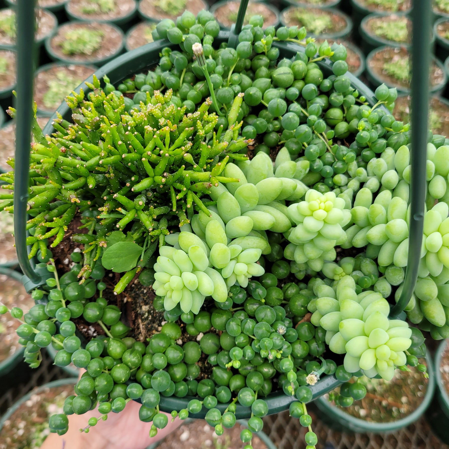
[request] depth from camera for the burro's tail rosette near (361, 328)
Measure in centimeters. Return JSON.
[reply] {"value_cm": 25.4}
[request] For this image, determine the depth of the point at (19, 32). Measure in centimeters. Return JSON.
[reply] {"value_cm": 20.1}
[request] How far back from the lens is the point at (418, 197) in centimeters? Return JSON.
[reply] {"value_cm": 22.3}
